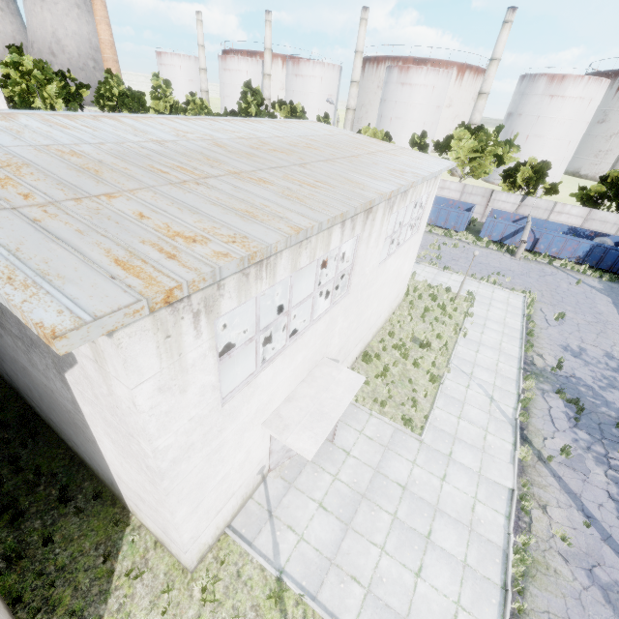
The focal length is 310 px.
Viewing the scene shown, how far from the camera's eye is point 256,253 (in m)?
4.41

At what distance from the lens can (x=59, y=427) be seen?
905 cm

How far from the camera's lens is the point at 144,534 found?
8.23 m

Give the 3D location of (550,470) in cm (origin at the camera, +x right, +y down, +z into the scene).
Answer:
(853, 569, 1094)

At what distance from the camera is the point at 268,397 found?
7629 millimetres

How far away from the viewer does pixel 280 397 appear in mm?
8297

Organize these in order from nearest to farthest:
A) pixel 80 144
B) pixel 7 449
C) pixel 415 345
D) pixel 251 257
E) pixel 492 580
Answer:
pixel 251 257, pixel 80 144, pixel 492 580, pixel 7 449, pixel 415 345

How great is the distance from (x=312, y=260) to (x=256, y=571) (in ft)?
25.9

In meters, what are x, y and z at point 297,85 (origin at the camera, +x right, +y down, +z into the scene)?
(-2.76, -51.09, 70.62)

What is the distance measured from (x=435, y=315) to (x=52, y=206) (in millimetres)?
18270

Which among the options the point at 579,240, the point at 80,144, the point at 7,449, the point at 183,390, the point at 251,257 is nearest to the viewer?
the point at 251,257

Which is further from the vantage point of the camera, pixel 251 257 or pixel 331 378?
pixel 331 378

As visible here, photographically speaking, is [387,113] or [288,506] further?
[387,113]

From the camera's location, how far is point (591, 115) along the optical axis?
169 feet

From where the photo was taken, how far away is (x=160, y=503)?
5980 mm

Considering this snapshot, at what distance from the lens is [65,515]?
840 cm

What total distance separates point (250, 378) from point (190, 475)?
2093 mm

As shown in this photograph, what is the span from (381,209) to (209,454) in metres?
8.08

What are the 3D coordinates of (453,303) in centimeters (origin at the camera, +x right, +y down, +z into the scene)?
(933, -41, 2011)

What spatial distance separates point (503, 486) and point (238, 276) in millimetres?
11283

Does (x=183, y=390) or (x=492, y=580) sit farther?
(x=492, y=580)

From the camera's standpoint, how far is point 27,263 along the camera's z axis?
323cm

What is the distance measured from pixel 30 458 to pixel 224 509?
21.9ft
